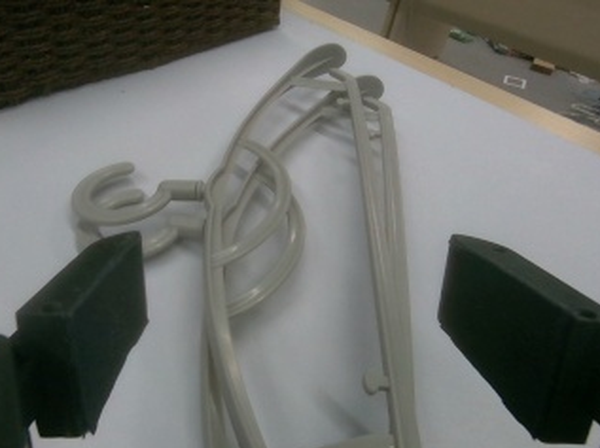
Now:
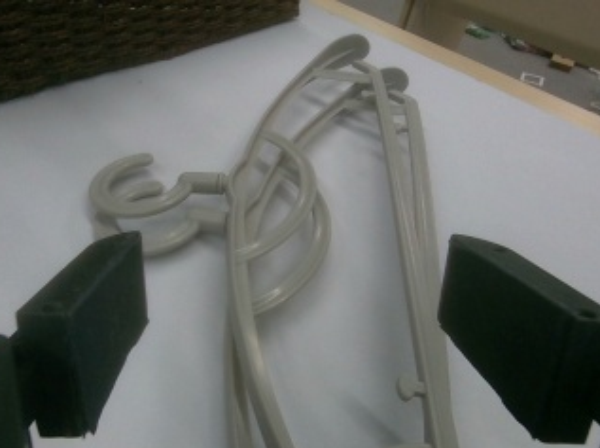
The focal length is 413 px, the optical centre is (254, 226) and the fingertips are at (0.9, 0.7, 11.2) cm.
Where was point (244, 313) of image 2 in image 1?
[218, 316]
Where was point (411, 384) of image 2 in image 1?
[377, 379]
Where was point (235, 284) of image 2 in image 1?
[211, 288]
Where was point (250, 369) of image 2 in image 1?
[224, 370]
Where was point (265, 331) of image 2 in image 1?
[241, 332]
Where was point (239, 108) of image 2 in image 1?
[219, 117]
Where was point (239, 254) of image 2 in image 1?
[215, 258]
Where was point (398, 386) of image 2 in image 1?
[364, 381]
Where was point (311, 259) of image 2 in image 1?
[286, 261]
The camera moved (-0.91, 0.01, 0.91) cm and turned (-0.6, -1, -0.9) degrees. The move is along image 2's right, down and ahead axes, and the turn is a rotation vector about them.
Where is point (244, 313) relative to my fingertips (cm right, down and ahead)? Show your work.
Match in image 1: (218, 316)
Lens distortion: small
Without the rotation = (218, 316) rotated by (0.6, 1, 0.9) degrees = (224, 311)
Disparity in x = 224 - 244 = -20 px
Pixels from centre = 224 - 254 = -30 px
Depth = (focal length * move right - pixels from centre * move ahead) / disparity = (413 * (-0.91) - (-30) * 0.91) / (-20) = (-375.83 - (-27.3)) / (-20) = -348.53 / (-20) = 17.4 cm
Right of the camera = (x - centre x) * depth / focal length = (244 - 254) * 17.4 / 413 = -0.4 cm
Down from the camera = (y - centre y) * depth / focal length = (313 - 226) * 17.4 / 413 = 3.7 cm
From the fingertips = (right, down, depth) - fingertips = (-0.4, 3.7, 17.4) - (0.9, 0.7, 11.2) = (-1.3, 3.0, 6.2) cm
Would the fingertips close on that exact spot? no
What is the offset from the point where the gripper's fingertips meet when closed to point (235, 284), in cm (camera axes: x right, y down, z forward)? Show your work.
Match in image 1: (211, 288)
Lens distortion: small
Without the rotation = (211, 288) rotated by (0.6, 1, 0.9) degrees = (217, 283)
Disparity in x = 217 - 235 = -18 px
Pixels from centre = 217 - 254 = -37 px
Depth = (focal length * move right - pixels from centre * move ahead) / disparity = (413 * (-0.91) - (-37) * 0.91) / (-18) = (-375.83 - (-33.67)) / (-18) = -342.16 / (-18) = 19.0 cm
Right of the camera = (x - centre x) * depth / focal length = (235 - 254) * 19.0 / 413 = -0.9 cm
Down from the camera = (y - centre y) * depth / focal length = (284 - 226) * 19.0 / 413 = 2.7 cm
From the fingertips = (right, down, depth) - fingertips = (-0.9, 2.7, 19.0) - (0.9, 0.7, 11.2) = (-1.8, 2.0, 7.8) cm
Would the fingertips close on that exact spot? no
